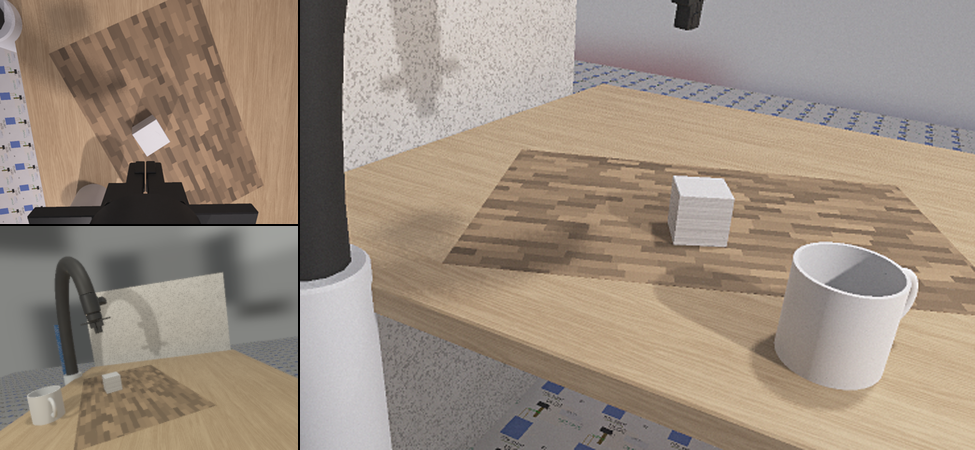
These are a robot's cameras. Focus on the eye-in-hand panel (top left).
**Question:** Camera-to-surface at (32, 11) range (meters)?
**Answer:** 0.277

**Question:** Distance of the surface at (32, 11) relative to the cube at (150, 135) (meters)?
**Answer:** 0.336

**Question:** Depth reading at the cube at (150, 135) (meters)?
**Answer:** 0.284

